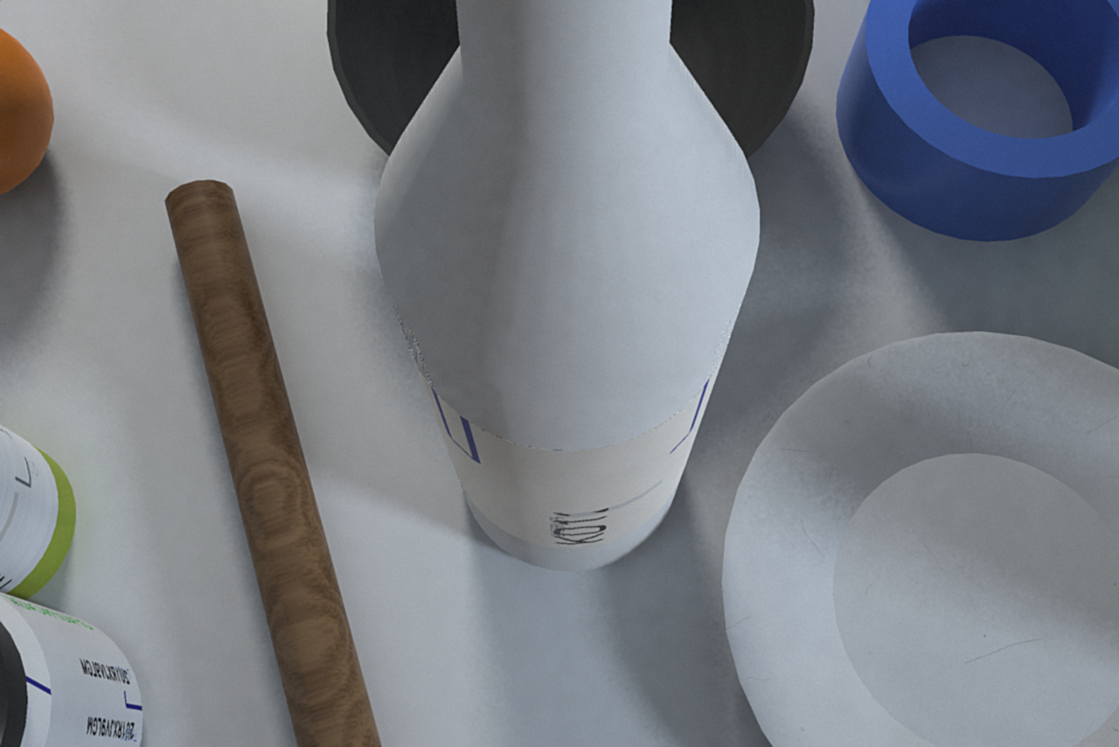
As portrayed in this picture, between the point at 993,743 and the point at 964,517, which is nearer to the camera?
the point at 993,743

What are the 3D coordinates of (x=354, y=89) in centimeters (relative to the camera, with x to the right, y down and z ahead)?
(-7.1, -9.9, 40.1)

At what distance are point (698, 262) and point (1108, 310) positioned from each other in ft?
0.912

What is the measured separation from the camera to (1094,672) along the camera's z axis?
373mm

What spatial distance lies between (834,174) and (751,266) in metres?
0.235

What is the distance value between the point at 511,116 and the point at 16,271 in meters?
0.326

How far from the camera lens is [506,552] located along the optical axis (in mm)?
392

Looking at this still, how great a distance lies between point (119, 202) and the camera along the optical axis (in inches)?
17.28

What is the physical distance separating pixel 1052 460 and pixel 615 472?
0.649 feet

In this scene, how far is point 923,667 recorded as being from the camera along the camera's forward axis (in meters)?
0.374

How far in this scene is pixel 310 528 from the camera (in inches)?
14.75

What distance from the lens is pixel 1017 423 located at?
0.396 m

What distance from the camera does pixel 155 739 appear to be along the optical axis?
14.69 inches

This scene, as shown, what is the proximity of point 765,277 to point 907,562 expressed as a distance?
4.47 inches

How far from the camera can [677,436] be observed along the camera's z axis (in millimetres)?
275

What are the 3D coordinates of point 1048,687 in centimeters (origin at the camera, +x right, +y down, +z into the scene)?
(15.7, 10.1, 37.2)

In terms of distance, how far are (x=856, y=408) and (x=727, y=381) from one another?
0.152 ft

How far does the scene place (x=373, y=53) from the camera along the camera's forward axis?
1.397 ft

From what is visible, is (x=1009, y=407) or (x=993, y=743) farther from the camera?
(x=1009, y=407)

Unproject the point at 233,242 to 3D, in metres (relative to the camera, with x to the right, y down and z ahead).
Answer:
(-0.115, -0.046, 0.409)
